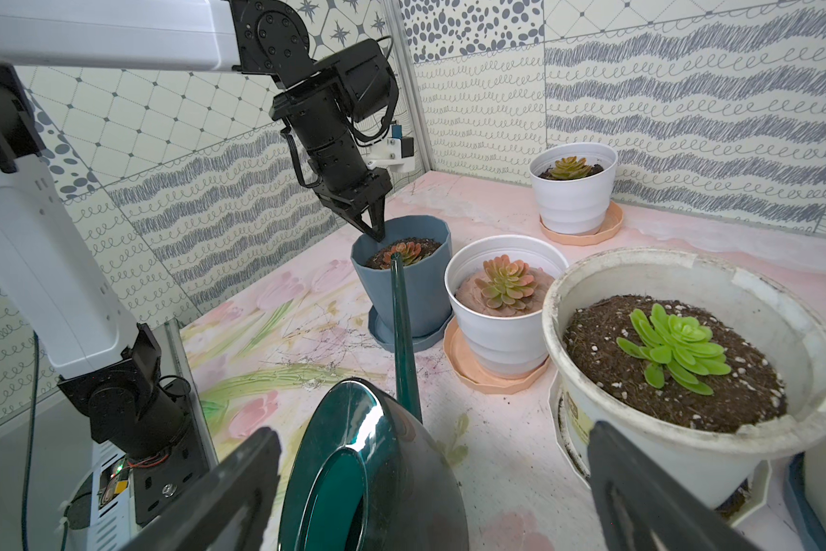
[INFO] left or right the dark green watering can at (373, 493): Left
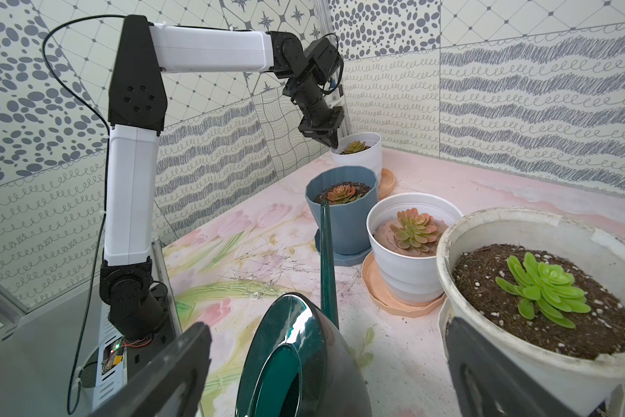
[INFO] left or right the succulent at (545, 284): Right
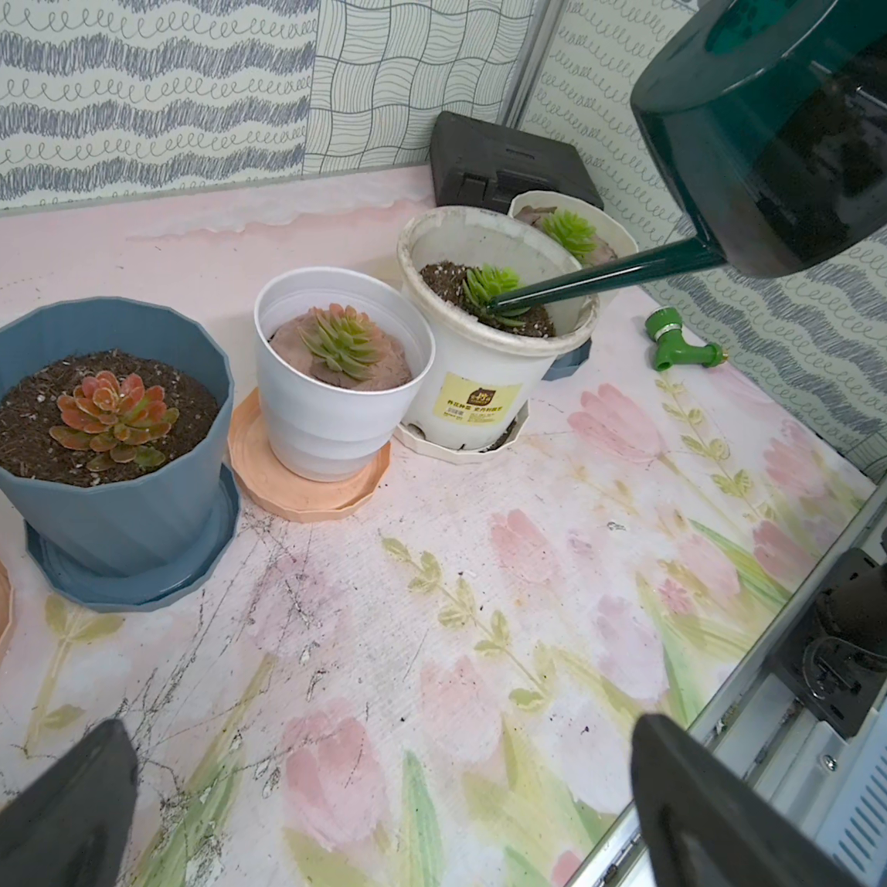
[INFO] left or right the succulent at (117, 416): Left
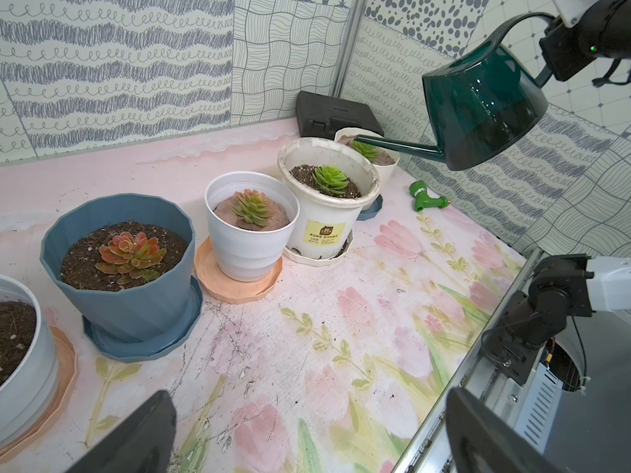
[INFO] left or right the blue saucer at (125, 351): Left
